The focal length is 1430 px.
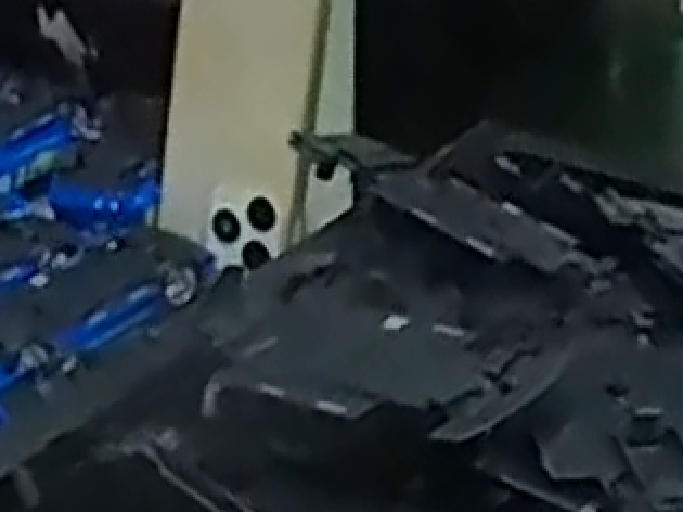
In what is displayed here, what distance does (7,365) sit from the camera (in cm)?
51.2

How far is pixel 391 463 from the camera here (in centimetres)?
33.7

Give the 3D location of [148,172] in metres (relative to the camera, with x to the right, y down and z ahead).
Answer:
(-0.090, -0.039, 0.667)

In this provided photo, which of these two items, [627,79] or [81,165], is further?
[627,79]

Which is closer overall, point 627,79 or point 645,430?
point 645,430

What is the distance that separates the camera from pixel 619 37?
3.414ft

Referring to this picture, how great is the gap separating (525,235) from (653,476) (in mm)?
145

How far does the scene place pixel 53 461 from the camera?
1.211 feet

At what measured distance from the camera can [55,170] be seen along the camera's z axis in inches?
27.78

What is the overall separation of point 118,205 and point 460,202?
0.840 ft

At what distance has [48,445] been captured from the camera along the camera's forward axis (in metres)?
0.38

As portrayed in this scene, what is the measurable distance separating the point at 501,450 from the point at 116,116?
0.46 m

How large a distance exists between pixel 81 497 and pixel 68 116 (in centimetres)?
40.4

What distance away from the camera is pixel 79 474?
0.36 metres

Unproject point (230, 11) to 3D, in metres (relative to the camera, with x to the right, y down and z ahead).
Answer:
(-0.049, -0.108, 0.631)

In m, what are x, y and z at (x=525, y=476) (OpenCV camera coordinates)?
(0.040, 0.048, 0.313)

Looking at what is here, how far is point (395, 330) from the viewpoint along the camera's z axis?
14.83 inches

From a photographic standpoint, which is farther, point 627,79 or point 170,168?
point 627,79

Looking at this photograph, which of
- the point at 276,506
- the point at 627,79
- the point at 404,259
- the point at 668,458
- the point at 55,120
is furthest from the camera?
the point at 627,79

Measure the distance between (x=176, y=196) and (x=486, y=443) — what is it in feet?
1.18

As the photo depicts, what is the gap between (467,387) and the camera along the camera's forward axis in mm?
329

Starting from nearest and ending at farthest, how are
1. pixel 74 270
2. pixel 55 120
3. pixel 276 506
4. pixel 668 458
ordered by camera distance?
1. pixel 668 458
2. pixel 276 506
3. pixel 74 270
4. pixel 55 120

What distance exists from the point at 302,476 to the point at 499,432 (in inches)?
2.13
